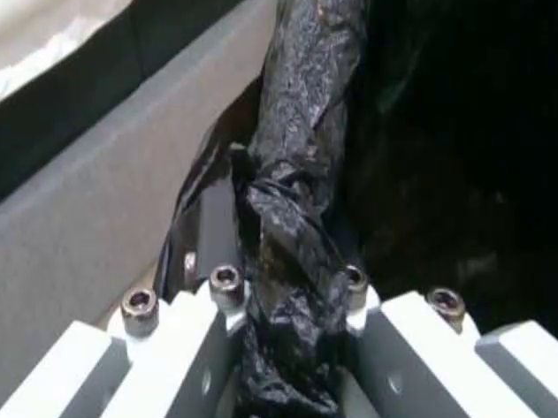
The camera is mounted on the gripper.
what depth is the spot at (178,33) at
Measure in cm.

60.0cm

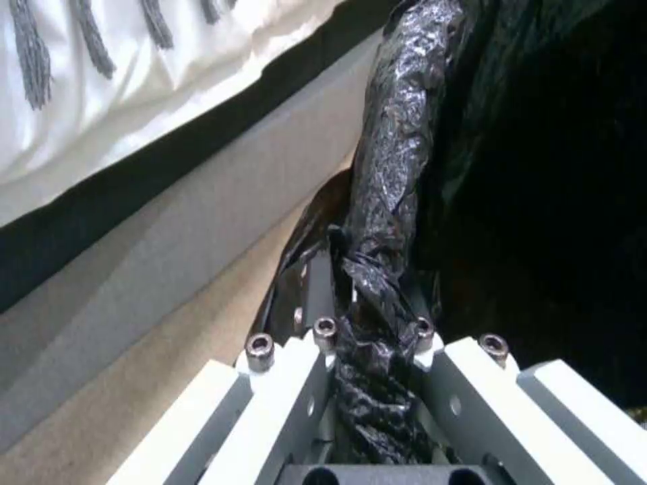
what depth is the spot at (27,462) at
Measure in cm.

40.6cm

